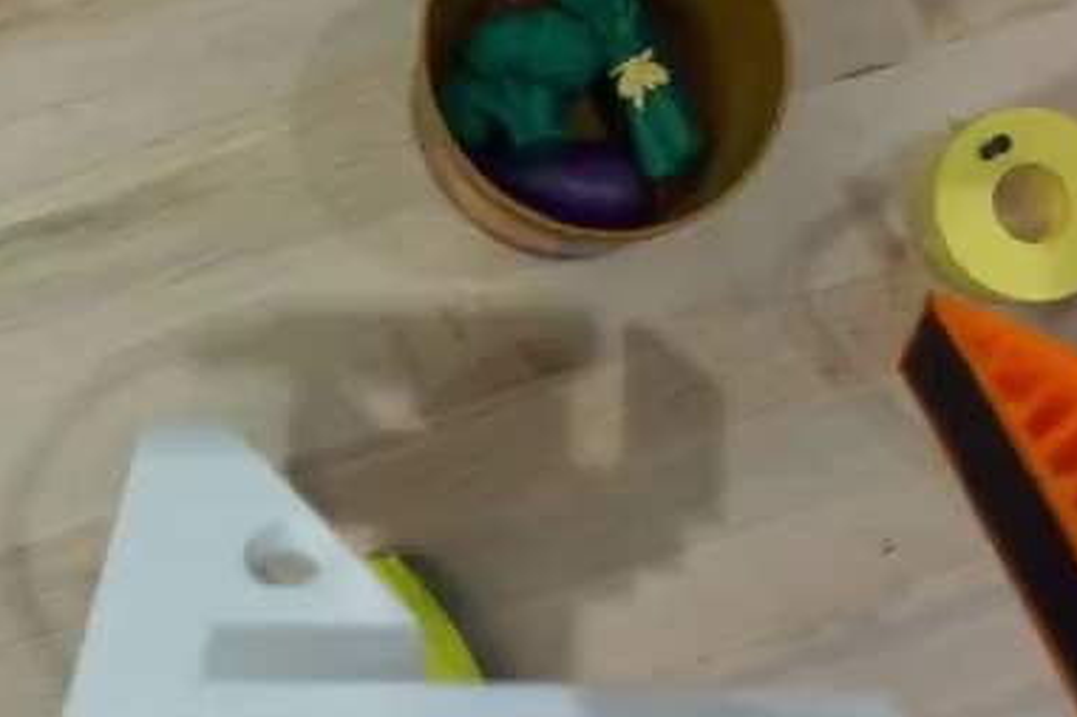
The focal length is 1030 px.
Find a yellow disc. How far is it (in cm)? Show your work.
Pixel: (1027, 151)
Endpoints: (1010, 297), (1041, 110)
Size in pixels = √((1041 − 1010)² + (297 − 110)²) = 190 px
Real size ≈ 9.2 cm
Depth = focal length × real size ÷ size in pixels = 1030 × 9.2 ÷ 190 = 49.9 cm
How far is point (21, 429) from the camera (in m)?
0.461
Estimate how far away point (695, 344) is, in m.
0.480
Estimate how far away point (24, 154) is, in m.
0.486
